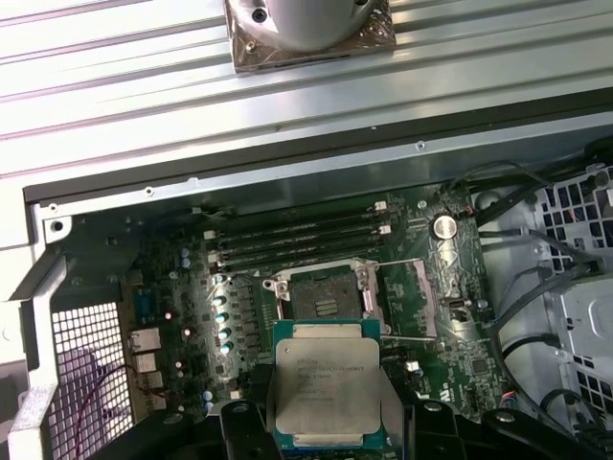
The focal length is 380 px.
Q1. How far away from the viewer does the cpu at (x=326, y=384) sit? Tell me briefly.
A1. Estimated at 15.6 cm.

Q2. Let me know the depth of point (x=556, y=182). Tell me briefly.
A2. Around 31.3 cm.

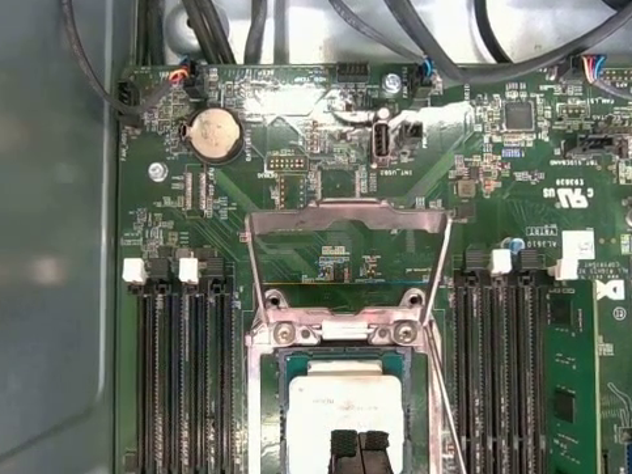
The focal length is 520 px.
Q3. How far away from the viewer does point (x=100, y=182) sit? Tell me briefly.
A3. Estimated at 20.1 cm.

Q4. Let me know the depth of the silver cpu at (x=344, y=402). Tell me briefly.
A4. Around 19.3 cm.

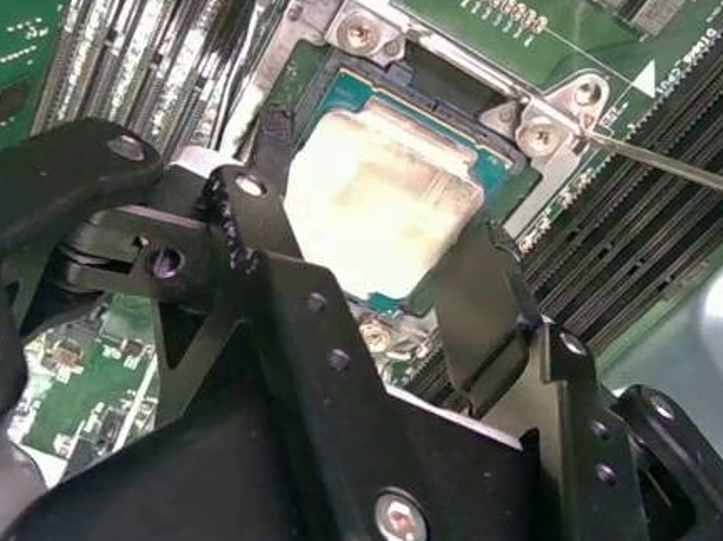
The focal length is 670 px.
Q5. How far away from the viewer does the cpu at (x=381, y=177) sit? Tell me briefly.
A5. Estimated at 15.0 cm.

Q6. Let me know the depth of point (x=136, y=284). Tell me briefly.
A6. Around 10.4 cm.

